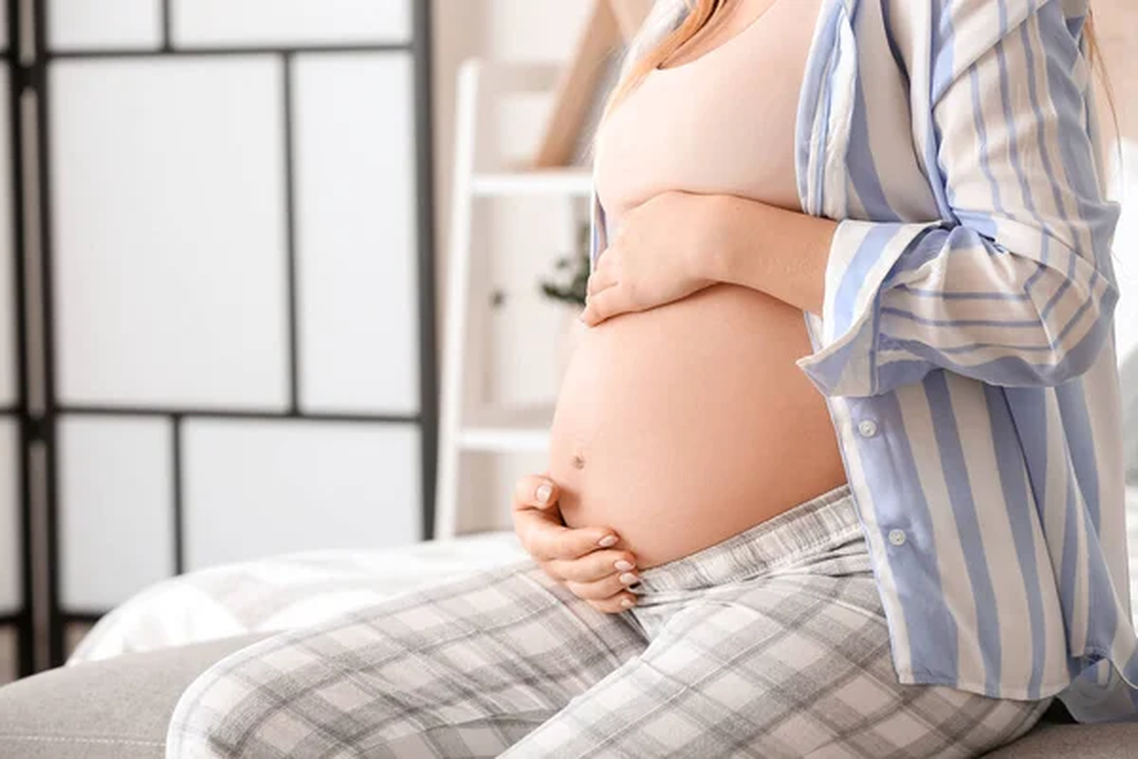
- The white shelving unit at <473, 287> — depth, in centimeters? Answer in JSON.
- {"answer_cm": 362}
